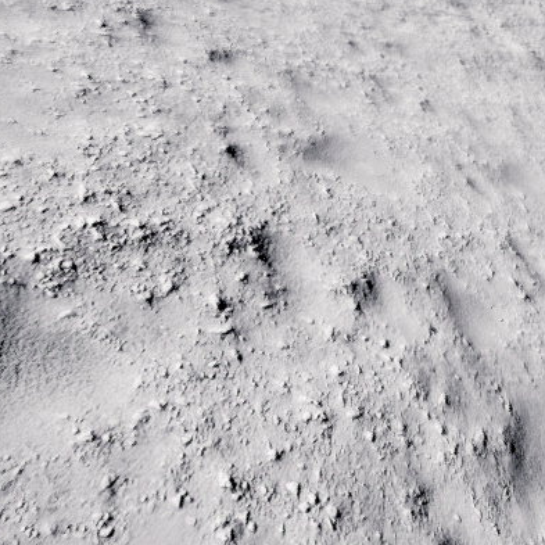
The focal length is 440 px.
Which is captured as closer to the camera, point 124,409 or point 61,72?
point 124,409

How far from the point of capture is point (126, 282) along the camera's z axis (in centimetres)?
321

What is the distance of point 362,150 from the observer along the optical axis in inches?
250

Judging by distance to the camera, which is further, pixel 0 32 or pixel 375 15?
pixel 375 15

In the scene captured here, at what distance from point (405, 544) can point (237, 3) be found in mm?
8737

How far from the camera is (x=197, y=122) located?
509 cm

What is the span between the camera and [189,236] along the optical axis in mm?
3777

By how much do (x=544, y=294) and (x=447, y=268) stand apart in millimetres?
1651

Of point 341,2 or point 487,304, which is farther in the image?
point 341,2

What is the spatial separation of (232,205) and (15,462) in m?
2.73

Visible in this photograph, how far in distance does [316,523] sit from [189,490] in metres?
0.77

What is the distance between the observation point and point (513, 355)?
444 centimetres

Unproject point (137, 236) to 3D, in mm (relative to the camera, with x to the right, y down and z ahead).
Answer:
(-1004, -246, 3561)

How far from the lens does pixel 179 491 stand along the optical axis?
2.33 metres

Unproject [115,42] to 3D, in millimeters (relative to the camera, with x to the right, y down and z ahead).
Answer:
(-1738, -2561, 5629)

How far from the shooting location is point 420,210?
5.82 m

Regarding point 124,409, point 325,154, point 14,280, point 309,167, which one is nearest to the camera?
point 124,409

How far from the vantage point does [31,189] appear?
350 centimetres

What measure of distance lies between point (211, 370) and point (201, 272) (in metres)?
0.89

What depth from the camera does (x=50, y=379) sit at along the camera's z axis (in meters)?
2.54

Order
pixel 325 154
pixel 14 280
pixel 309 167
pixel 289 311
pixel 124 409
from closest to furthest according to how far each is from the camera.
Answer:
pixel 124 409, pixel 14 280, pixel 289 311, pixel 309 167, pixel 325 154

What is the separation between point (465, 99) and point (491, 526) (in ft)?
30.3

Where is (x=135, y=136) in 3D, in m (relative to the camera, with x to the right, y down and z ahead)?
(-1.24, -1.22, 4.46)
